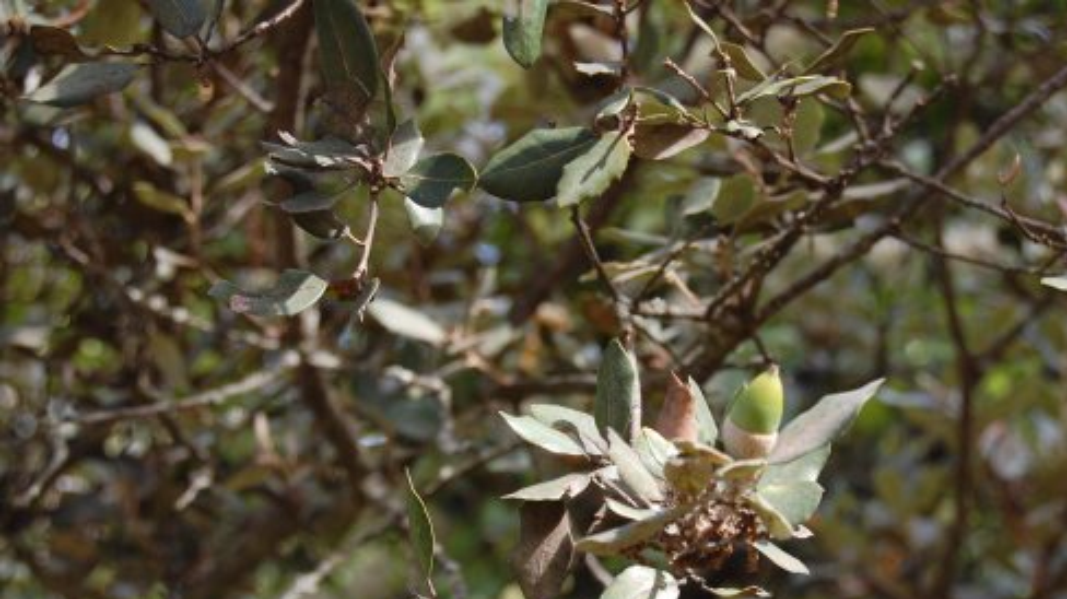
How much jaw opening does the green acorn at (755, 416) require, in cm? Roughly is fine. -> 1cm
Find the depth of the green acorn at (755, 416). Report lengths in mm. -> 508mm
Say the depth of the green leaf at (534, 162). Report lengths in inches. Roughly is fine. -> 21in
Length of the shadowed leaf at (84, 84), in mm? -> 30mm
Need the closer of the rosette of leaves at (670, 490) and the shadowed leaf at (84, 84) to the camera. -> the rosette of leaves
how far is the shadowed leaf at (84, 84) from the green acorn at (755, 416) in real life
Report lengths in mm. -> 212mm
